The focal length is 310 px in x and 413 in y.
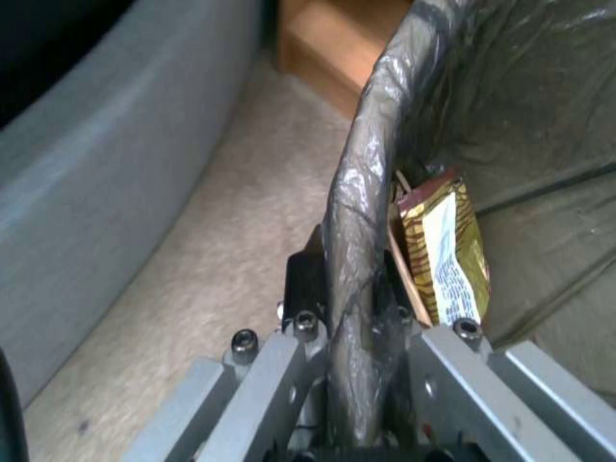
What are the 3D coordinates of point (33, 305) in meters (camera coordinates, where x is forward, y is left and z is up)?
(0.244, 0.216, -0.042)

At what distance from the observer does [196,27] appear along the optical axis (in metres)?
0.318

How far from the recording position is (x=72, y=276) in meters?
0.269

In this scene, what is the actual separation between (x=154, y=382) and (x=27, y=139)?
0.668ft

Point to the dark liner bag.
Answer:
[360, 211]

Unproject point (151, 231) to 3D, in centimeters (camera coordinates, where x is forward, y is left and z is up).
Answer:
(35.2, 17.6, 0.2)

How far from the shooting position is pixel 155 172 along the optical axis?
325mm

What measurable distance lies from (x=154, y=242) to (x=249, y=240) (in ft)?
0.360

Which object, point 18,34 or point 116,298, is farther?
point 116,298

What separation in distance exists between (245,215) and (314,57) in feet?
0.657

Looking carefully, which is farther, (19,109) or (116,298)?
(116,298)

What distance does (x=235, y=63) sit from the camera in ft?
1.380

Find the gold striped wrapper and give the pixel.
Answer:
[446, 254]

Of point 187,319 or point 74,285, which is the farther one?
point 187,319

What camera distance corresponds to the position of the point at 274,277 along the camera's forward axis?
383mm

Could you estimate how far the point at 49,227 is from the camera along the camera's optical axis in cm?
23.0

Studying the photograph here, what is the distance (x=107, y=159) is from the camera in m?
0.259

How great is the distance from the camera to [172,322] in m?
0.345

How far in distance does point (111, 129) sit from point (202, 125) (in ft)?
0.448
